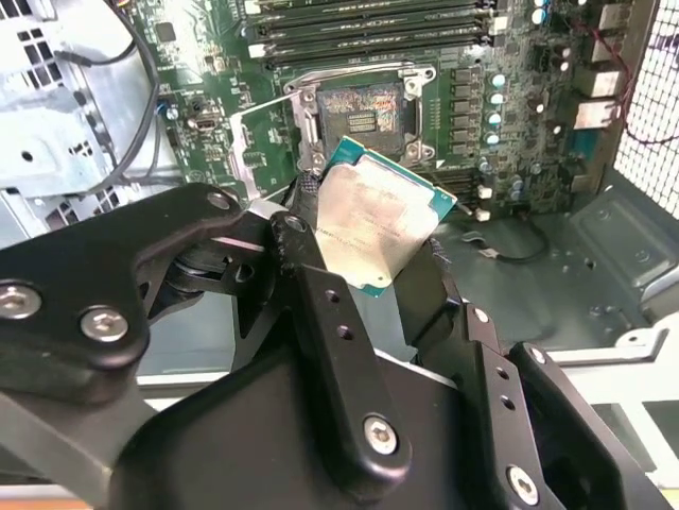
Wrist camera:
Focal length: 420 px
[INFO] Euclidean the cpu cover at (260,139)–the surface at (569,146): 22.6 centimeters
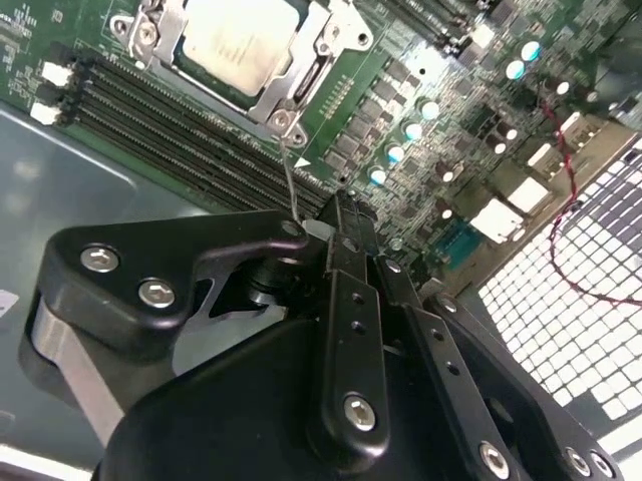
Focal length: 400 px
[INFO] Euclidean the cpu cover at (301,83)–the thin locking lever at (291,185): 5.2 centimeters
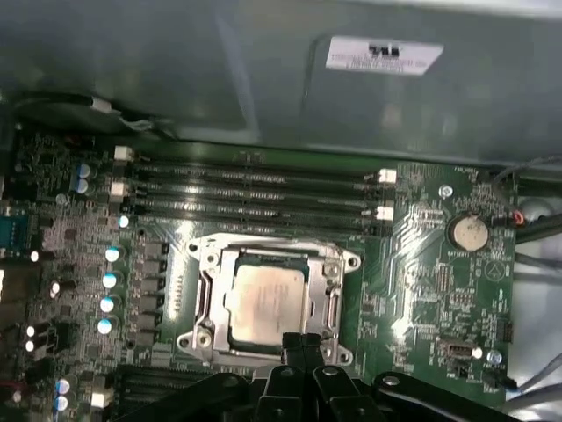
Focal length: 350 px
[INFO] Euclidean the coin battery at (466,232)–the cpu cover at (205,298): 15.5 centimeters
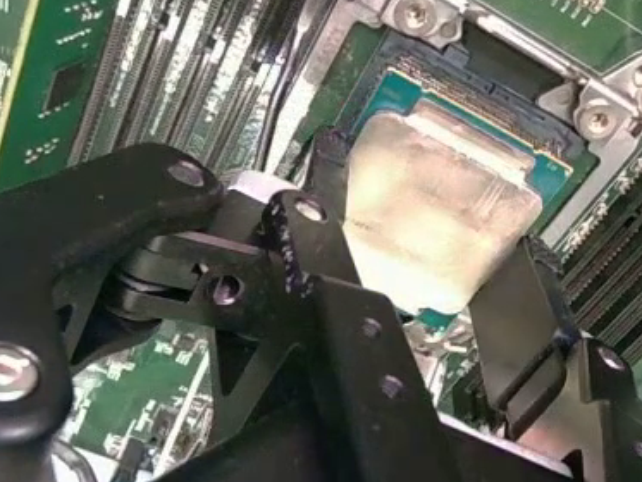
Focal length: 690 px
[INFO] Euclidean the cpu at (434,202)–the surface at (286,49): 4.5 centimeters
